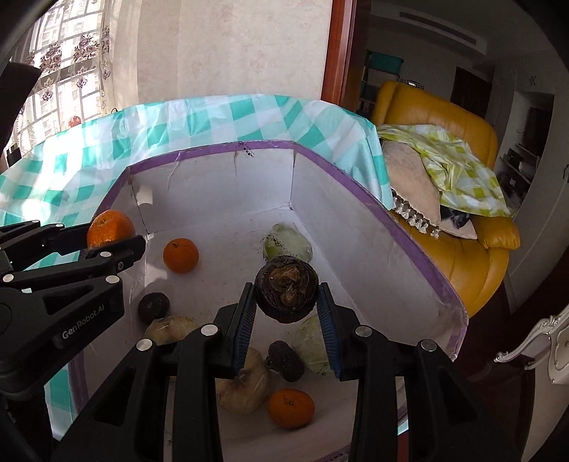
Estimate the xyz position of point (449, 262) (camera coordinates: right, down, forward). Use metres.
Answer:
(0.595, 0.096, 0.630)

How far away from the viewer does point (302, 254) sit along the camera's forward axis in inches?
9.90

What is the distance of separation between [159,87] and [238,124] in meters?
0.728

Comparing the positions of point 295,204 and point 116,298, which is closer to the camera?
point 116,298

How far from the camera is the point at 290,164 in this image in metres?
0.311

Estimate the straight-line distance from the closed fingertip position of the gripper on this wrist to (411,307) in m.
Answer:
0.111

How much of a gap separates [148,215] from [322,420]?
0.327 m

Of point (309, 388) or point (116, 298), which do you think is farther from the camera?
point (309, 388)

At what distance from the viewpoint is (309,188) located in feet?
0.964

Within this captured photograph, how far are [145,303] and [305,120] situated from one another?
375 millimetres

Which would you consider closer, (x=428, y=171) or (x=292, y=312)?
(x=292, y=312)

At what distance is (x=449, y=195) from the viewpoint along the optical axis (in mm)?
686

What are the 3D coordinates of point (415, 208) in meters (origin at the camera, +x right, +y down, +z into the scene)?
(0.454, -0.094, 0.671)

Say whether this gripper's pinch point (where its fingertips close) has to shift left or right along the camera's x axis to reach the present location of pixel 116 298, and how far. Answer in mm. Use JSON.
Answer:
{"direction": "left", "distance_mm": 72}

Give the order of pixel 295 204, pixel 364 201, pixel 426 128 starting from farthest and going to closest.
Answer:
pixel 426 128 > pixel 295 204 > pixel 364 201

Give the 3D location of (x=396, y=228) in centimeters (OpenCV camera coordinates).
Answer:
(9.4, -0.6, 17.0)

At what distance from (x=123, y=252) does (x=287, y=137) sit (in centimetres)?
36.1

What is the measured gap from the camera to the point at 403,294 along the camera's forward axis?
16.6 cm

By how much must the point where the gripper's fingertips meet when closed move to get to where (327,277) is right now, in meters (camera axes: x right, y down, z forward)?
(0.051, 0.016, 0.138)

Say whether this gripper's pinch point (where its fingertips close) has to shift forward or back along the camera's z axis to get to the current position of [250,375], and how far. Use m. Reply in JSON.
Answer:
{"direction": "forward", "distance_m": 0.020}

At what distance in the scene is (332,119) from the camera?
0.985 ft

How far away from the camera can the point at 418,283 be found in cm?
15.0

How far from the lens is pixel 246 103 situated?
1.507 ft

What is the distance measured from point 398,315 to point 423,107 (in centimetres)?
122.2

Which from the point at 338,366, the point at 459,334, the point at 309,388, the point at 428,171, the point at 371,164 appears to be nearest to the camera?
the point at 338,366

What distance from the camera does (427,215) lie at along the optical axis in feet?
2.192

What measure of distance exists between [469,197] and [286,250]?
89.2 cm
